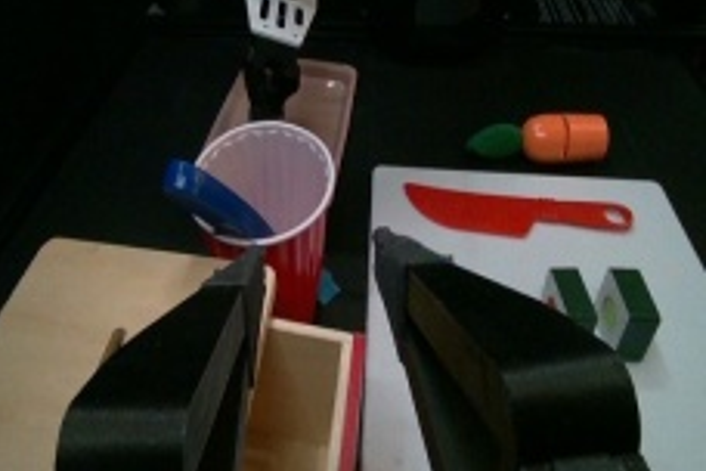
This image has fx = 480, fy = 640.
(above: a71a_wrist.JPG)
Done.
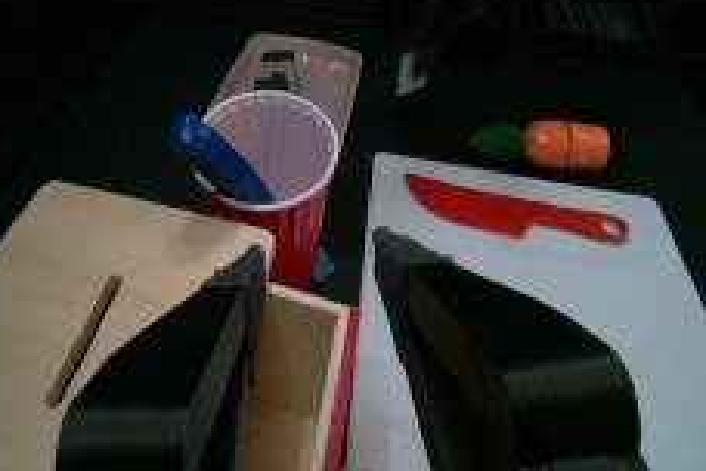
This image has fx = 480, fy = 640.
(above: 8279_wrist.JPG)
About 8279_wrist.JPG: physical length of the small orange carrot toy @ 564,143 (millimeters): 121
